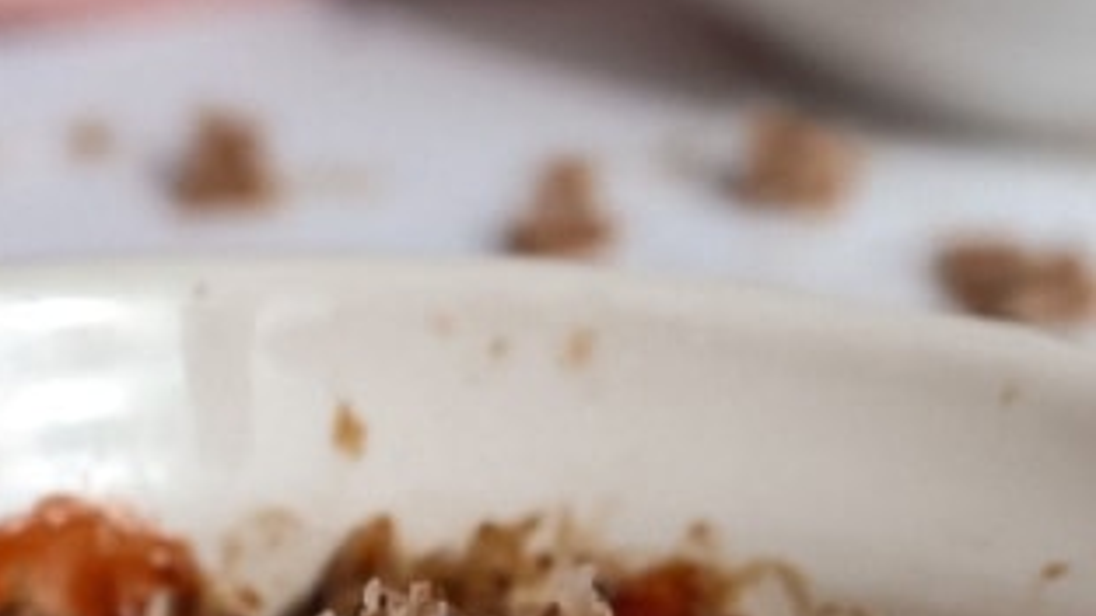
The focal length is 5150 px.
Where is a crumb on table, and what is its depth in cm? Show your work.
Location: (1017, 281)
Opposite edges: (933, 264), (1094, 299)
Size in pixels = √((1094 - 933)² + (299 - 264)²) = 165 px
True size ≈ 1.3 cm
Distance = focal length × true size / size in pixels = 5150 × 1.3 / 165 = 40.6 cm
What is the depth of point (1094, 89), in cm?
42.0
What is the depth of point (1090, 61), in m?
0.42
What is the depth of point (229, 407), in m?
0.28
